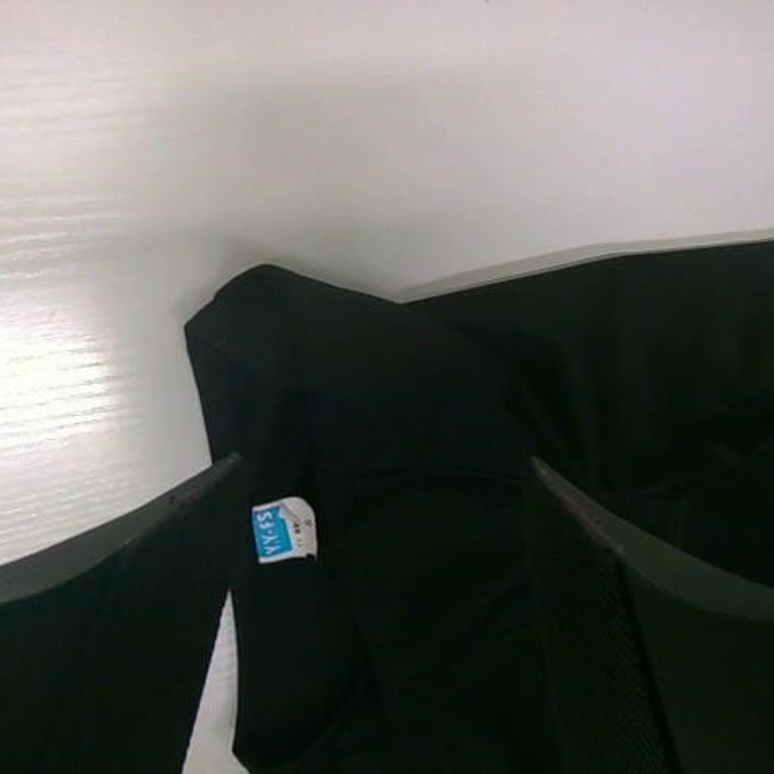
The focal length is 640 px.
Q: In order to align with the black cloth @ (726, 394), should the arm translate left or right? Return JSON.
A: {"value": "right"}
